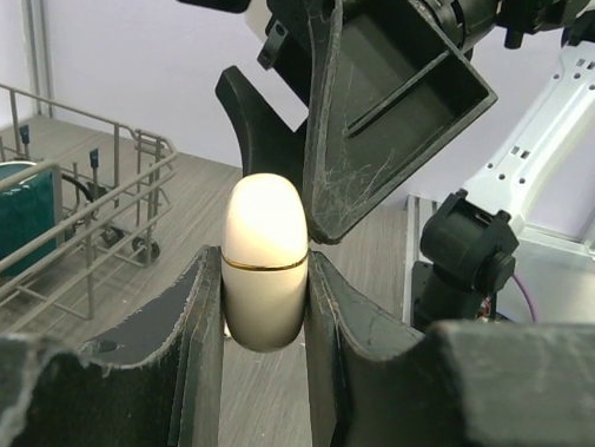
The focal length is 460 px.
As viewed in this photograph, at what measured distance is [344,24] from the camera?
166 mm

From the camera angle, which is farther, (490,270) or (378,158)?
(490,270)

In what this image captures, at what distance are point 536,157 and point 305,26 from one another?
1.105 feet

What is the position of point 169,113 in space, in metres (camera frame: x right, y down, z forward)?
(-0.233, -0.198, 0.819)

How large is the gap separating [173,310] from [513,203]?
1.401 ft

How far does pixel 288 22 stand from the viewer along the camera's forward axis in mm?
209

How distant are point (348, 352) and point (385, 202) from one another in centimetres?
74.5

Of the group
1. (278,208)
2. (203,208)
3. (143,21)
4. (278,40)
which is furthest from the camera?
(143,21)

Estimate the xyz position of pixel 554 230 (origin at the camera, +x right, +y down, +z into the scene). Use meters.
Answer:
(0.423, 0.011, 0.780)

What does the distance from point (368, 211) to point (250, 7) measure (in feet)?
0.505

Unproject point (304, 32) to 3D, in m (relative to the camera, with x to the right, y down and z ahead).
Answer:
(0.003, -0.086, 0.206)

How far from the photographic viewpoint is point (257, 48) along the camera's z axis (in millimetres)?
728

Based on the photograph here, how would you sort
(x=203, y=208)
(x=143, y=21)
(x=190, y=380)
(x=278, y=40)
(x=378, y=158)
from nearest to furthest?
(x=190, y=380) → (x=378, y=158) → (x=278, y=40) → (x=203, y=208) → (x=143, y=21)

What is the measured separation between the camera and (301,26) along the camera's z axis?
205mm

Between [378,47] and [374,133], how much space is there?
0.119 feet

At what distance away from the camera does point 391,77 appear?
166mm

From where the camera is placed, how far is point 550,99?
45.8 centimetres

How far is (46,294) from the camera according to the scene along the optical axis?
18.08 inches

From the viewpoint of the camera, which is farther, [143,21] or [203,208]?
[143,21]

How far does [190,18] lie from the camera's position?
0.734 metres

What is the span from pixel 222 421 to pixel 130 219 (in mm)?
314

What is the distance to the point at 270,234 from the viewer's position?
11.9 cm

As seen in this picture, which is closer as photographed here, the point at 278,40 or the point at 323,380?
the point at 323,380
